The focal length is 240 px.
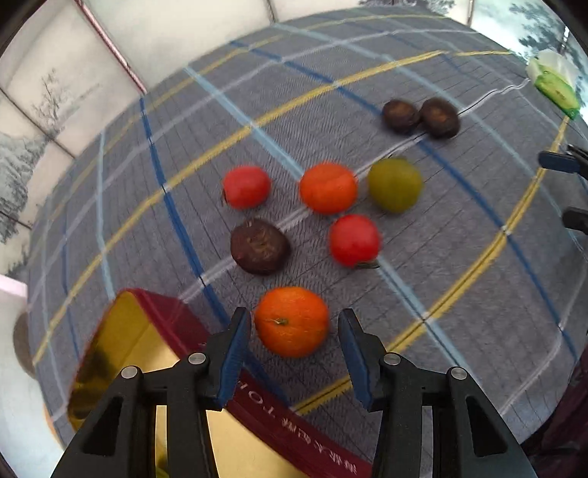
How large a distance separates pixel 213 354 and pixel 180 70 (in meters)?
0.493

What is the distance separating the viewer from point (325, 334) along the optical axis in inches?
4.61

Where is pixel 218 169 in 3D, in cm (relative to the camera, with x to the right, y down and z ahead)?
(-6.7, -6.2, 19.7)

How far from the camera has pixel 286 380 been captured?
12.6cm

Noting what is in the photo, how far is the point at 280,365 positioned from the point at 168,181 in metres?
0.194

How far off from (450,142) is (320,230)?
15.0 centimetres

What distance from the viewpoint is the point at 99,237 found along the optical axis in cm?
20.5

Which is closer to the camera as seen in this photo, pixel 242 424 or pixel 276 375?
pixel 242 424

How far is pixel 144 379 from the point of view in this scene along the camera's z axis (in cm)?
6.1

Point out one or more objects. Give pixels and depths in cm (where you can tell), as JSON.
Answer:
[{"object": "dark brown fruit", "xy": [260, 245], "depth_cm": 13.7}, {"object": "green fruit", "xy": [394, 184], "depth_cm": 12.9}, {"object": "green-and-white packet", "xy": [552, 82]}]

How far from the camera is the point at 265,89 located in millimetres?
234

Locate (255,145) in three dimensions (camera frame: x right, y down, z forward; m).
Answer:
(-0.034, -0.085, 0.199)

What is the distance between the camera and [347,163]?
17.4 cm

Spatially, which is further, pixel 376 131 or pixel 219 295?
pixel 376 131

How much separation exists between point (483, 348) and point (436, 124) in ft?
0.582

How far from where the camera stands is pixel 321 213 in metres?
0.162

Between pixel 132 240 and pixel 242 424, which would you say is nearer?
pixel 242 424

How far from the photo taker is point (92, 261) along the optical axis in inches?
7.68
